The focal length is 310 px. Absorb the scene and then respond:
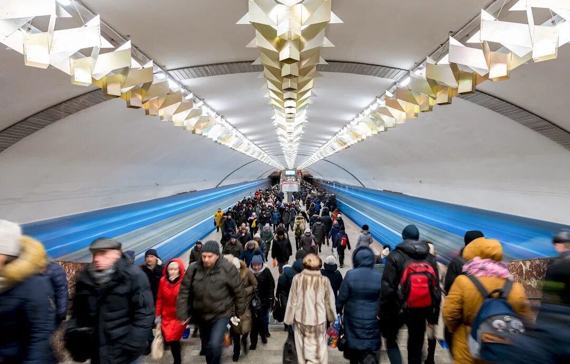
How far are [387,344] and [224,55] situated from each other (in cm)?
476

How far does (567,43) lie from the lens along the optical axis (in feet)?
10.7

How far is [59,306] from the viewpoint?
3258 mm

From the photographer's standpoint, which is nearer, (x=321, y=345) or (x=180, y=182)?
(x=321, y=345)

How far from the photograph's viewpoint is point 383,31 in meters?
4.31

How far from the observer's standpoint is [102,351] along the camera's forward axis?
7.82ft

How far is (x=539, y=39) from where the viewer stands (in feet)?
8.61

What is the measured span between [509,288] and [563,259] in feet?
1.95

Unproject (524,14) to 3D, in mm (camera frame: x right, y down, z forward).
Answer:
(2620, -1835, 3400)

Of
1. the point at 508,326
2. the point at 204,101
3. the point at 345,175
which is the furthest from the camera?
the point at 345,175

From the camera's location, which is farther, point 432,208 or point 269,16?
point 432,208

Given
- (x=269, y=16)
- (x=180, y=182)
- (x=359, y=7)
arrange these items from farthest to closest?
(x=180, y=182), (x=359, y=7), (x=269, y=16)

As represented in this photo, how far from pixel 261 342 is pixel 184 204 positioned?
31.9 ft

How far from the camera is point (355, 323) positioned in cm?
321

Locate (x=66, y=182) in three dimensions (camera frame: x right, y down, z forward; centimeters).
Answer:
(-474, 1, 675)

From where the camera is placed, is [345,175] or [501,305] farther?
[345,175]

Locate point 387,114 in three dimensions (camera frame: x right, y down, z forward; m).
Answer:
(2.07, -1.38, 6.30)

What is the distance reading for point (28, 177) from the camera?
18.4 feet

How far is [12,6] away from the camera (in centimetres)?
234

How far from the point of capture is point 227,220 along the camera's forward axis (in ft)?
34.5

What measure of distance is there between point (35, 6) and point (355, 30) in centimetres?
363

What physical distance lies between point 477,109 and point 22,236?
6.54 metres

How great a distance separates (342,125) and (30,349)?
36.2 feet
